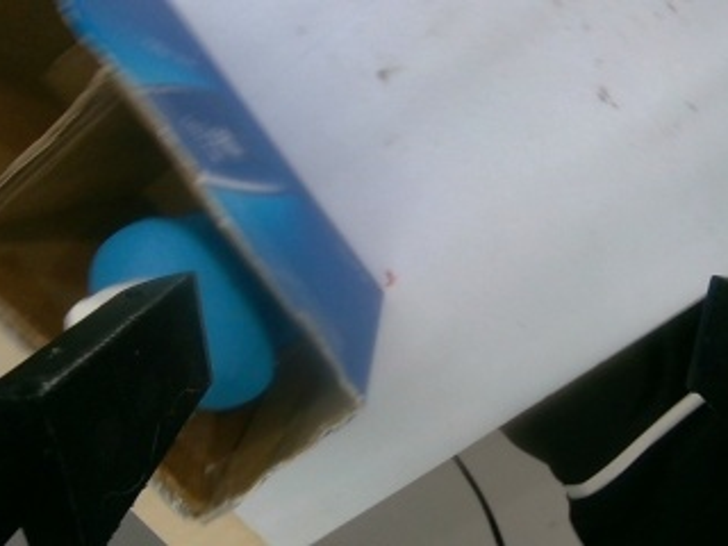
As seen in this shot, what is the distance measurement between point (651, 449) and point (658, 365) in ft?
0.251

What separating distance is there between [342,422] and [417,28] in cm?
24.5

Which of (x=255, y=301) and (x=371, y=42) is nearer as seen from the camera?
(x=255, y=301)

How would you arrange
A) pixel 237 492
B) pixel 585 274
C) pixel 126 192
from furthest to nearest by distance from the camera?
1. pixel 585 274
2. pixel 126 192
3. pixel 237 492

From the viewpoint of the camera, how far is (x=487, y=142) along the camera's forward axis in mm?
323

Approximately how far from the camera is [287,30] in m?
0.316

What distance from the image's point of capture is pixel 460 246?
0.341 m

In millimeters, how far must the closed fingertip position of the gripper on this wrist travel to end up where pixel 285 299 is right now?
87

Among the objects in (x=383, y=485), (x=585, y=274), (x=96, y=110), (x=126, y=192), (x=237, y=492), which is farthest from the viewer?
(x=383, y=485)

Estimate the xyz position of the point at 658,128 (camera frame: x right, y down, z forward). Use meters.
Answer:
(0.195, -0.096, 0.313)

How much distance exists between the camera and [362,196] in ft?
1.108

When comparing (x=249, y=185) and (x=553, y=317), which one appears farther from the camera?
(x=553, y=317)

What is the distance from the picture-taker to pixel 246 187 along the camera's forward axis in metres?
0.223

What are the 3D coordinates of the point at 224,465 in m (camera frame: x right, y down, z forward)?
(-0.067, 0.093, 0.243)

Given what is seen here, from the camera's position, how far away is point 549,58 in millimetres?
308

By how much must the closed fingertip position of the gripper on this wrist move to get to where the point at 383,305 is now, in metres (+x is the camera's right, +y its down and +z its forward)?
(-0.003, 0.016, 0.243)

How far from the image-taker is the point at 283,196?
0.889 ft

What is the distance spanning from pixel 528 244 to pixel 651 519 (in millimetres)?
292

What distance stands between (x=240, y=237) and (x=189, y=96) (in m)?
0.087

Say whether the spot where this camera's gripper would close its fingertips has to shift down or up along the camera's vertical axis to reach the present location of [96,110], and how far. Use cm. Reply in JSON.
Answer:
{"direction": "up", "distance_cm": 6.8}

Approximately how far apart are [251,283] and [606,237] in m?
0.253

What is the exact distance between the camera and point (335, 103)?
1.064ft

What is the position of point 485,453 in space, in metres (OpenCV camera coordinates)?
(0.265, 0.394, 1.056)

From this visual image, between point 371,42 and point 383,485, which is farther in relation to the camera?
point 383,485

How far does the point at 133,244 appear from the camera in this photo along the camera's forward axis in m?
0.190

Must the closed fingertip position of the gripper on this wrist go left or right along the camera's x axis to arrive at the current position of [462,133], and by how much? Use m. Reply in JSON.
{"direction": "right", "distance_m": 0.048}

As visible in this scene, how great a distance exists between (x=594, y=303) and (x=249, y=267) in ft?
0.840
